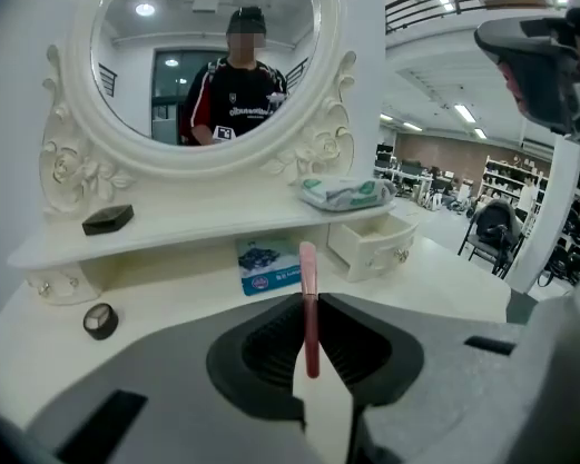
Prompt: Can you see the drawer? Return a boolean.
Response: True

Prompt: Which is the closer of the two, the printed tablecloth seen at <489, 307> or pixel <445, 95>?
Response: The camera can't see the printed tablecloth from here.

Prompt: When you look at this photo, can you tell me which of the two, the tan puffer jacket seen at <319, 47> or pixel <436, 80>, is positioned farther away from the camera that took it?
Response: This photo doesn't show any tan puffer jacket.

